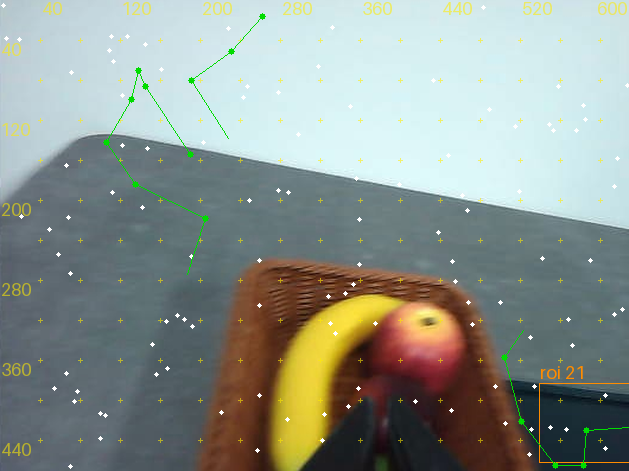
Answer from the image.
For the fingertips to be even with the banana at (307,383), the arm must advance 203 millimeters.
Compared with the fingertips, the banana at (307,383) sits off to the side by 49 millimeters to the left.
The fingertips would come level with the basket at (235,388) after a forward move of 177 millimeters.
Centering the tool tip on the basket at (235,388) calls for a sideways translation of 89 millimeters to the left.
